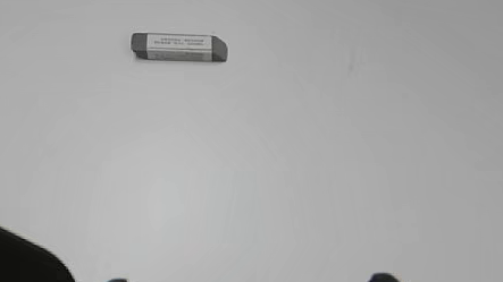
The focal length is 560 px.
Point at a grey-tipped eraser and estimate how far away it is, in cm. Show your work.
Pixel: (161, 47)
Opposite edges: (131, 45), (226, 49)
Size in the image = sqrt((226 - 131)^2 + (49 - 45)^2) = 95 px
True size ≈ 6.3 cm
Distance from the camera = focal length * true size / size in the image = 560 * 6.3 / 95 = 37.1 cm
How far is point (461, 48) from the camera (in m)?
0.406
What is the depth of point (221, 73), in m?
0.382
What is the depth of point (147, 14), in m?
0.397
